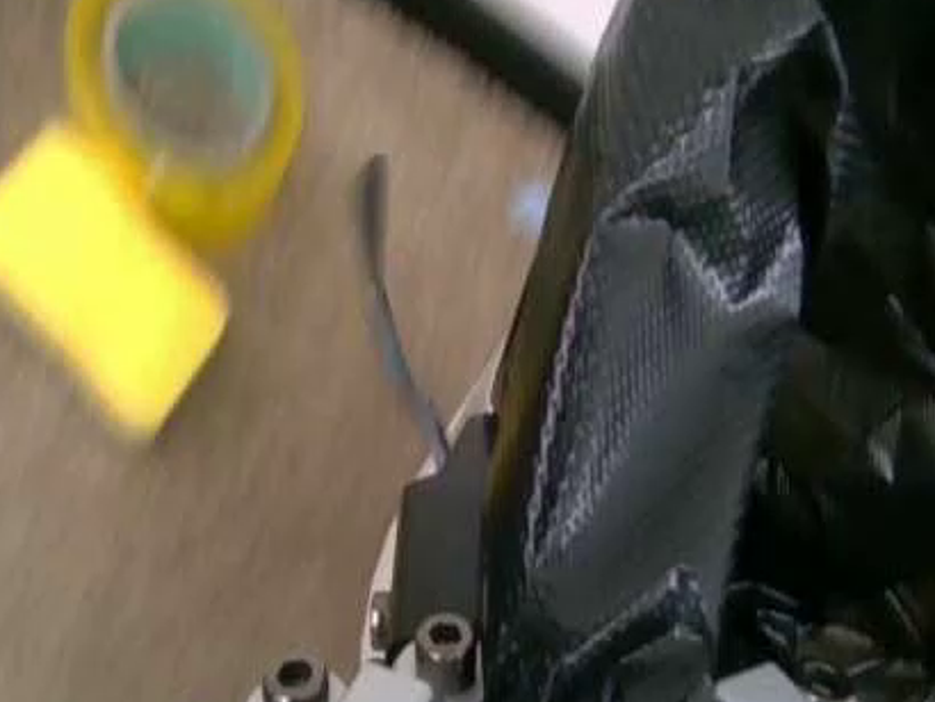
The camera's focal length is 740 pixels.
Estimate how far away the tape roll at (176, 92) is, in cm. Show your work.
Actual size ≈ 11.3 cm
Endpoints: (110, 152), (271, 6)
Apparent size = √((271 - 110)² + (152 - 6)²) = 217 px
Depth = focal length × actual size / apparent size = 740 × 11.3 / 217 = 38.5 cm
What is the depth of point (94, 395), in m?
0.36
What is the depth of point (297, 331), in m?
0.43
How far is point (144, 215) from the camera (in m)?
0.37
